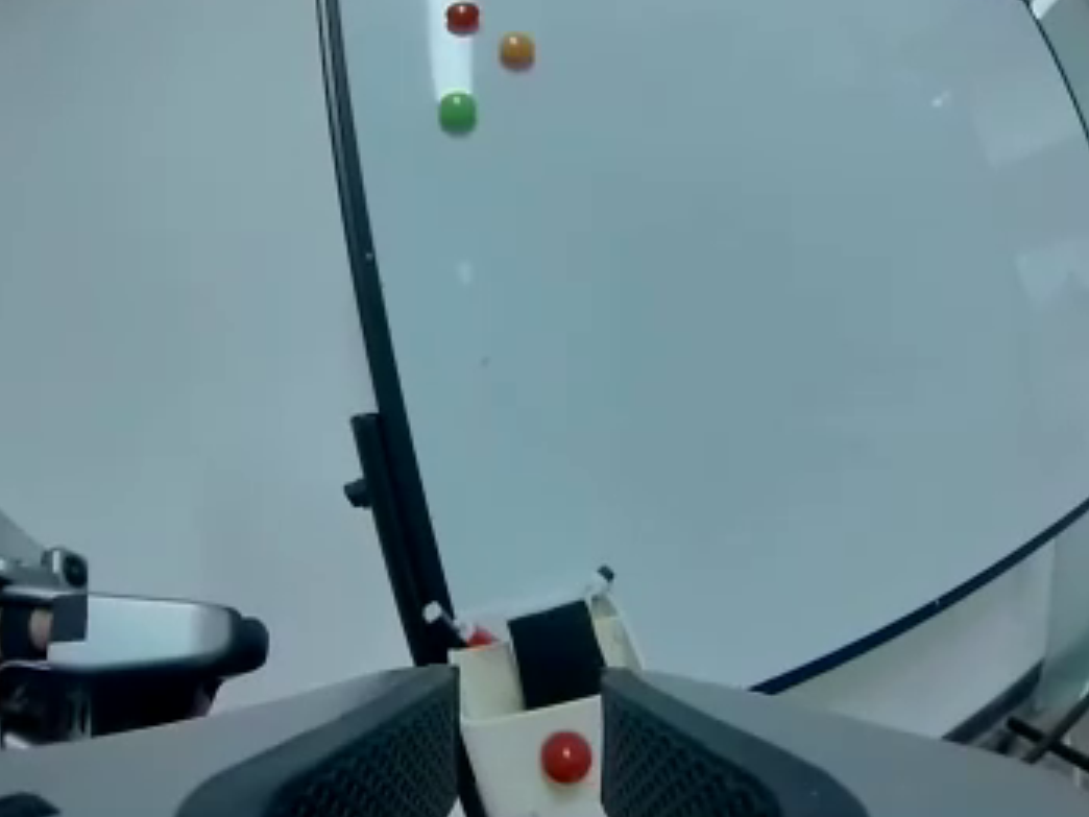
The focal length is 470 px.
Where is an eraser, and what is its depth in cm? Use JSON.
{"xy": [555, 652], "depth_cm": 27.5}
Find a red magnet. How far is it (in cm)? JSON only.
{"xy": [567, 759], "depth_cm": 24.1}
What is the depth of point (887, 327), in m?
0.392
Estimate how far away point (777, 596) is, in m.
0.385
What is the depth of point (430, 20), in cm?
32.9
